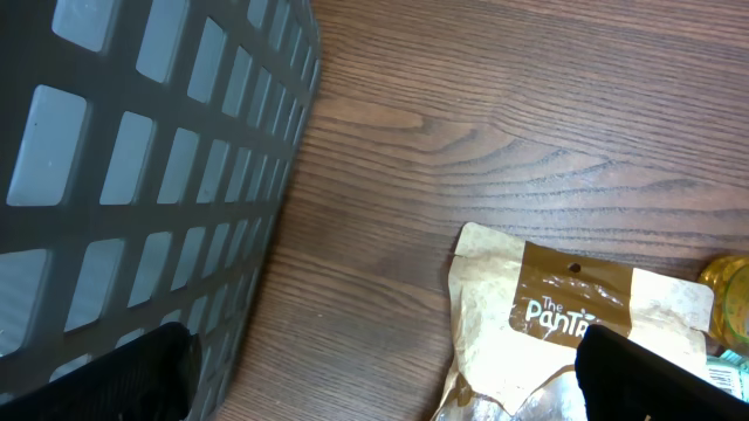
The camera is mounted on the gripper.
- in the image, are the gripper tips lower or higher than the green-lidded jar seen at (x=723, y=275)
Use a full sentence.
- In the image, the gripper tips appear lower than the green-lidded jar seen at (x=723, y=275).
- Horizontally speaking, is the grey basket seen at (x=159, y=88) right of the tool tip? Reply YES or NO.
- NO.
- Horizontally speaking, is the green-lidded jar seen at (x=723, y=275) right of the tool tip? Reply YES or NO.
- YES.
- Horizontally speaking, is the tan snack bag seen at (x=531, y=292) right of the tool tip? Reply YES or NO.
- YES.
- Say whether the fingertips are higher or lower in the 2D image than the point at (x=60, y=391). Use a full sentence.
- In the 2D image, the fingertips appear higher than the point at (x=60, y=391).
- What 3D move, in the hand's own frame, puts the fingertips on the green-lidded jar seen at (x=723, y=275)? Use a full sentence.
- The fingertips will meet the green-lidded jar seen at (x=723, y=275) after a gripper-frame move of 21.4cm right, 6.4cm down and 12.0cm forward.
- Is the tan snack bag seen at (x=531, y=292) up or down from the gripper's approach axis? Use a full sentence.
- In the gripper's own frame, pointing straight at the tan snack bag seen at (x=531, y=292) requires the gripper to move down.
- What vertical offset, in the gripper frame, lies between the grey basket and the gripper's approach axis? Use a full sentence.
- In the eye-in-hand camera, the up/down gap between the gripper's aim and the grey basket is 5.6cm up.
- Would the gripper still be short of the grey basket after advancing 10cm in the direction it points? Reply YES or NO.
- NO.
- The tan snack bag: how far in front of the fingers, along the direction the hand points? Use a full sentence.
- In the pointing direction, the distance still to close between the jaws and the tan snack bag is 12.3cm.
